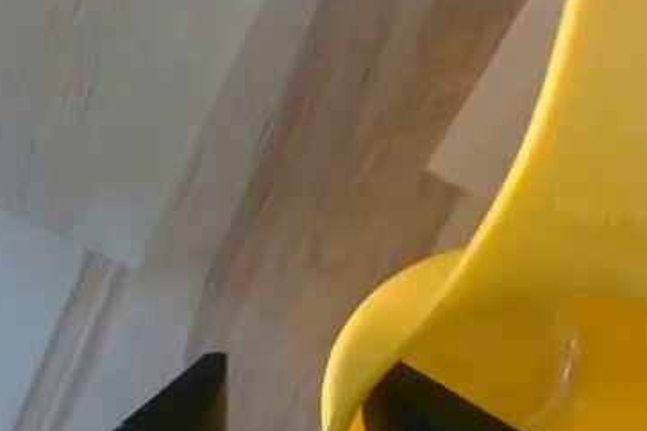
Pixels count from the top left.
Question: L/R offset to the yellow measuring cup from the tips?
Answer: 2.2 inches to the right

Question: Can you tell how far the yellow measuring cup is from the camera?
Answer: 4.6 inches

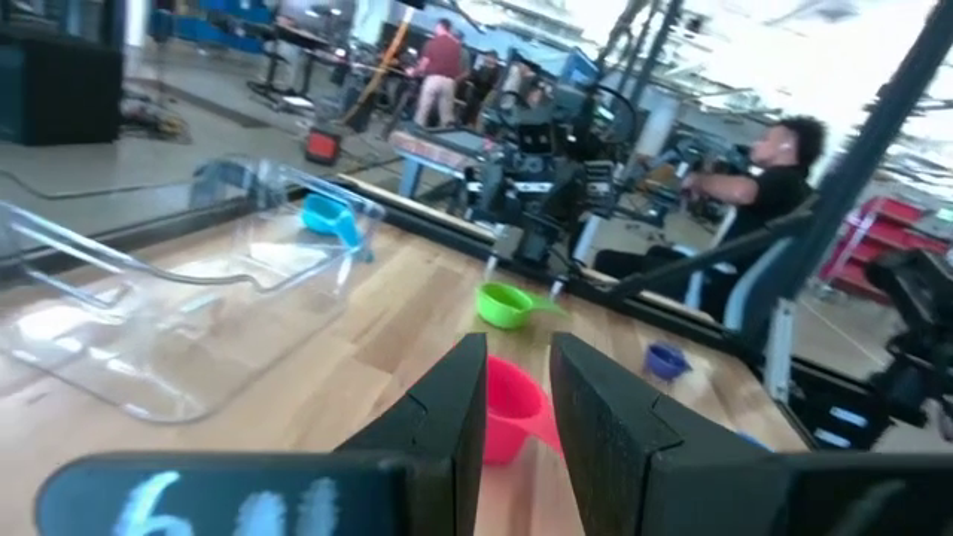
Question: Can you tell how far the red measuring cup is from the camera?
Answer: 12.8 inches

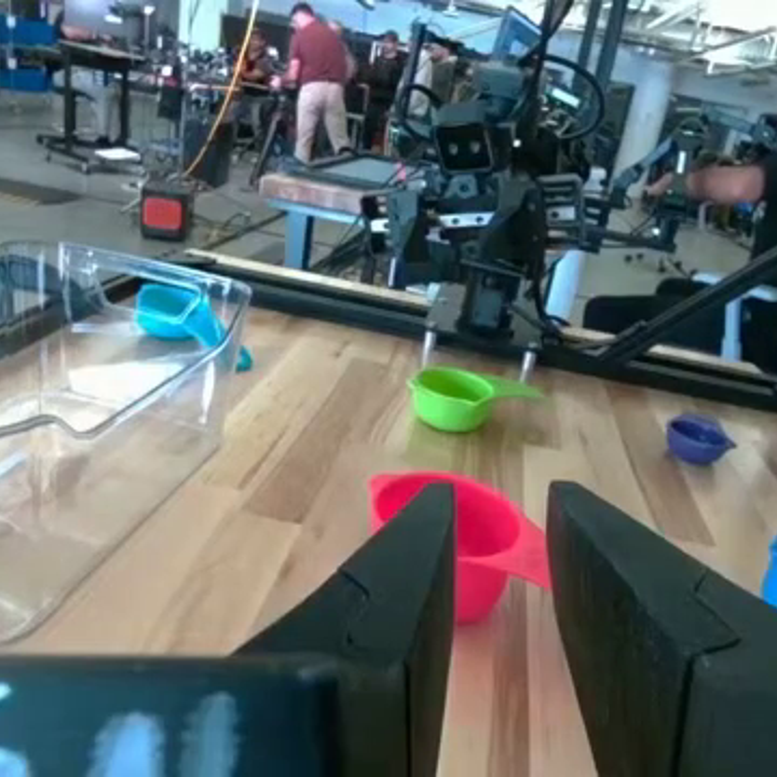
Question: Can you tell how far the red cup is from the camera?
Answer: 13.2 inches

